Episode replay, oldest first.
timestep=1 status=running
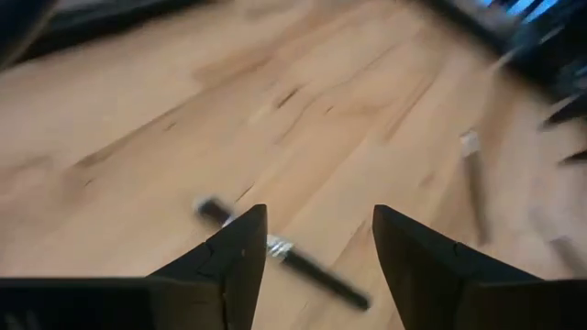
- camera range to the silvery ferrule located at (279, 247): 20.8 cm
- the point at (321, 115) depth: 28.8 cm
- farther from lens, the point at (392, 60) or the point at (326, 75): the point at (392, 60)
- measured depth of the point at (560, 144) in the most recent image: 39.3 cm
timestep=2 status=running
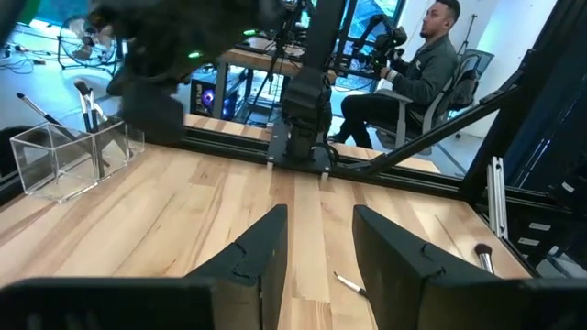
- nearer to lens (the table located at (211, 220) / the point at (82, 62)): the table located at (211, 220)
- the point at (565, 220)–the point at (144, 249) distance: 79.4 cm
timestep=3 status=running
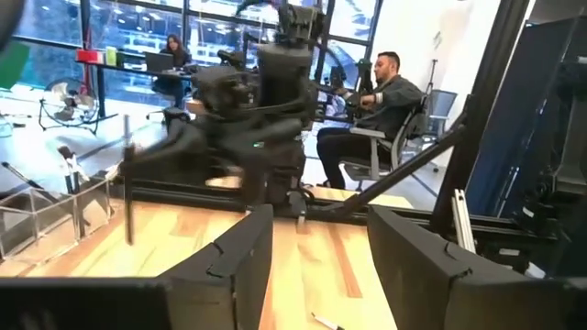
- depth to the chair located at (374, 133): 212.0 cm
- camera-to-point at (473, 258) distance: 6.6 cm
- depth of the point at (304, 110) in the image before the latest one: 51.0 cm
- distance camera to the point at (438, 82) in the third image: 388.8 cm
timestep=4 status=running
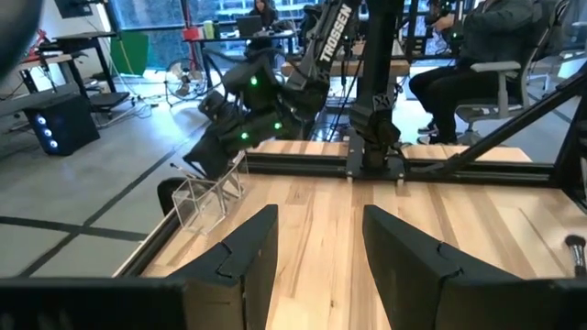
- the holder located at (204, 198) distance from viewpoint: 55.6 cm
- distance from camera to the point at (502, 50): 176.2 cm
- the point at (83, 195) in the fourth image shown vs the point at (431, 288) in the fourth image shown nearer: the point at (431, 288) in the fourth image shown
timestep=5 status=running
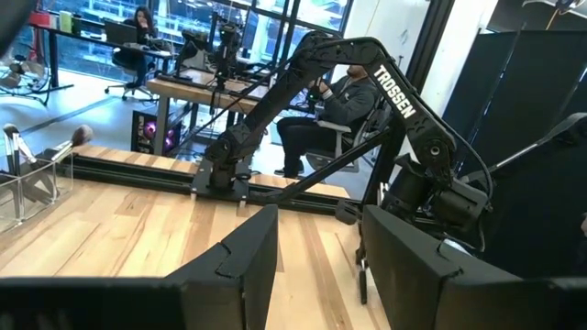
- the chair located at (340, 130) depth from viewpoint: 194.2 cm
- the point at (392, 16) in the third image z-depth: 384.2 cm
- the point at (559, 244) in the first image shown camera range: 29.5 cm
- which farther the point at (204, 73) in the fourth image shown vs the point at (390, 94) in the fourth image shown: the point at (204, 73) in the fourth image shown
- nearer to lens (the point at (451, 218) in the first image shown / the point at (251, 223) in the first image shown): the point at (251, 223) in the first image shown
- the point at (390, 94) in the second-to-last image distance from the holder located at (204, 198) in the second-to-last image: 41.5 cm
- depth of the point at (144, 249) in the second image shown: 34.2 cm
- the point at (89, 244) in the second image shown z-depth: 33.3 cm
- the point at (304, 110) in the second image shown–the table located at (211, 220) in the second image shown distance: 23.8 cm
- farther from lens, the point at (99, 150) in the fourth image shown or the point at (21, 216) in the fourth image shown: the point at (99, 150) in the fourth image shown
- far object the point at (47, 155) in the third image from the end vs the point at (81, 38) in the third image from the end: the point at (81, 38) in the third image from the end
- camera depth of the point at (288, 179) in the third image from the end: 59.4 cm
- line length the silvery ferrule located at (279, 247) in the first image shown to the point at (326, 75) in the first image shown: 19.6 cm
